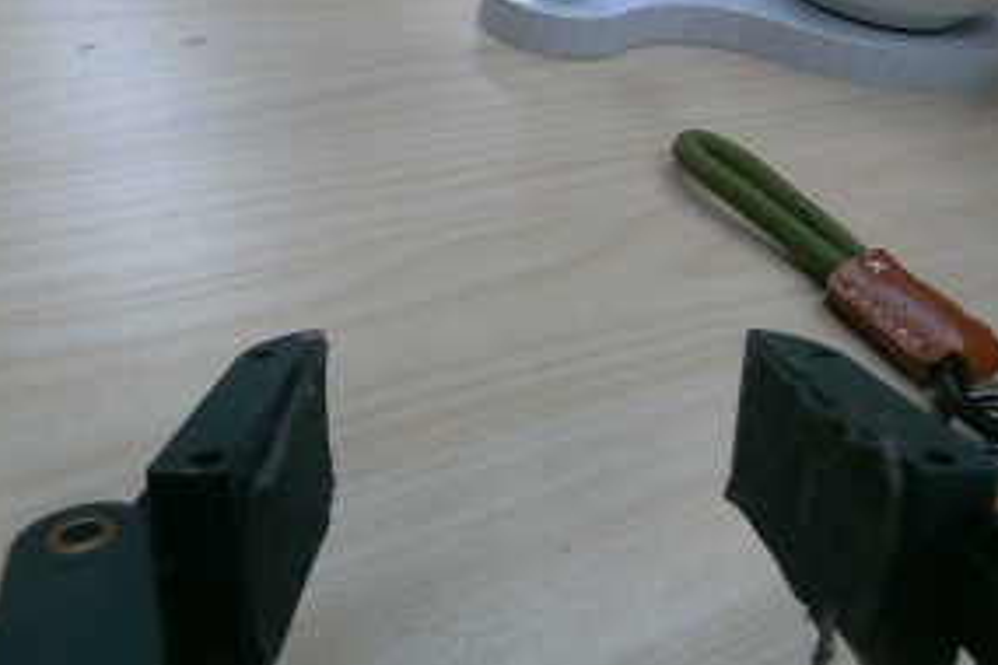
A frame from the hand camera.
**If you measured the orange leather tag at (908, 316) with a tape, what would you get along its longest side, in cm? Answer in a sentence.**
It measures roughly 3.9 cm.

